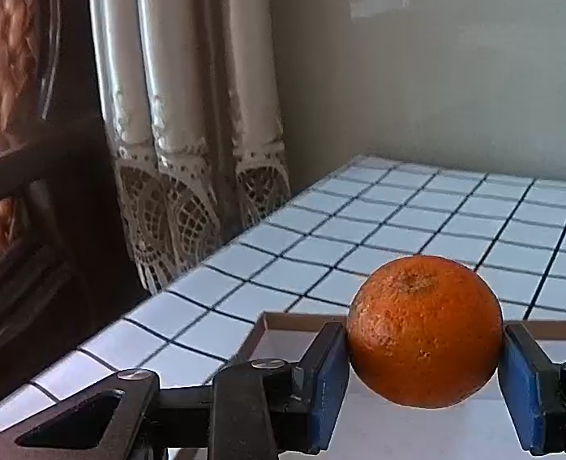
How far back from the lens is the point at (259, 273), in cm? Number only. 43.9
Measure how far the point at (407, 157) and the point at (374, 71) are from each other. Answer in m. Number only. 0.100
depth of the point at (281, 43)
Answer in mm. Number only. 684
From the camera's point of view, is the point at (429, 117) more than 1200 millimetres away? no
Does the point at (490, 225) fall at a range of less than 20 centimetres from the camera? no
